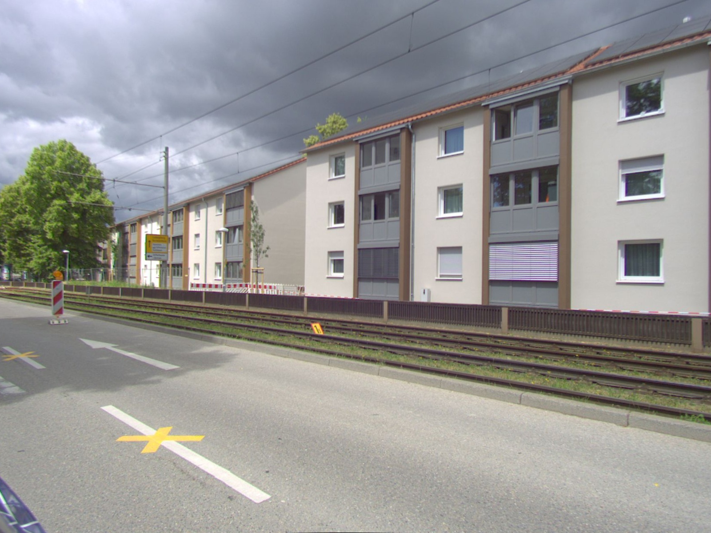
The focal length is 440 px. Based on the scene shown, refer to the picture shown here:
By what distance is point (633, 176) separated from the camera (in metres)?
15.1

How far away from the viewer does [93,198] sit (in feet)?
174

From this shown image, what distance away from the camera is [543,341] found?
10.1m

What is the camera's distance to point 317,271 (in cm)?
2489

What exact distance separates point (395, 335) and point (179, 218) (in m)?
36.1

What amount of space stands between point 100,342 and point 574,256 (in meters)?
14.8

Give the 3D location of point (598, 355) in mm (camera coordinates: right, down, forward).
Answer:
(4921, 1749, 9089)

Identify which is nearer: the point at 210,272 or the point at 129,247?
the point at 210,272

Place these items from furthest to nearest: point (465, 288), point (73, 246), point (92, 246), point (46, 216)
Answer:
1. point (92, 246)
2. point (73, 246)
3. point (46, 216)
4. point (465, 288)

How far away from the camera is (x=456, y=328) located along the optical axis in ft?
41.5

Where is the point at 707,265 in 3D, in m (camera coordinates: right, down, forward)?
(10.40, -0.02, 13.37)

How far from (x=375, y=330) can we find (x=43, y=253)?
55.8m

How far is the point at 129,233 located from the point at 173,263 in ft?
55.8

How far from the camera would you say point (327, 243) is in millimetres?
24399

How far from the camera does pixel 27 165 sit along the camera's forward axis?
173 ft

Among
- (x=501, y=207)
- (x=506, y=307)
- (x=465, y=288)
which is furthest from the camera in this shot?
(x=465, y=288)

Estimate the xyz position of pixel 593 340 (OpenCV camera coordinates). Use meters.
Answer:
(5.43, 1.64, 10.28)

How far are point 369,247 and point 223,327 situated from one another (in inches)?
383

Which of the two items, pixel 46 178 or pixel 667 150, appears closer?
pixel 667 150

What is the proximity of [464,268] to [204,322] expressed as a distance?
34.8ft

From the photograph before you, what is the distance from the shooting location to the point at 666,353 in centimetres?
858

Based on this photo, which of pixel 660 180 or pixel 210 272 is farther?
pixel 210 272

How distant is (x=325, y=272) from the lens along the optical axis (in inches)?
963
